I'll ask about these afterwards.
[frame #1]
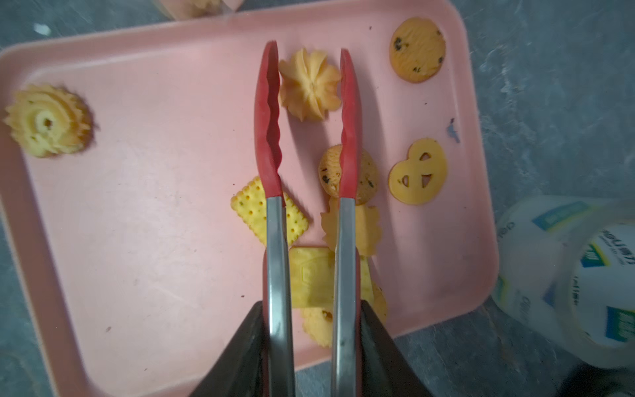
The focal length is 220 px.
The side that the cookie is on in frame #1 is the right.
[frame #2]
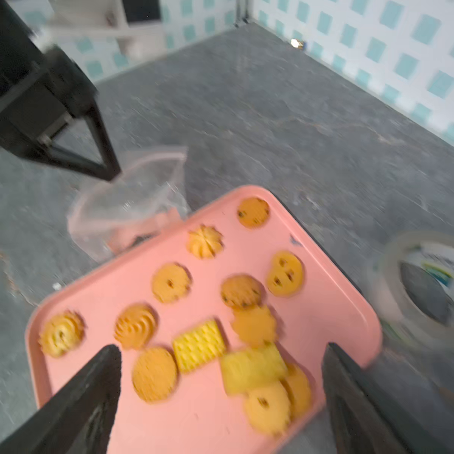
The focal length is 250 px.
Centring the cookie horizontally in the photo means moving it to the right.
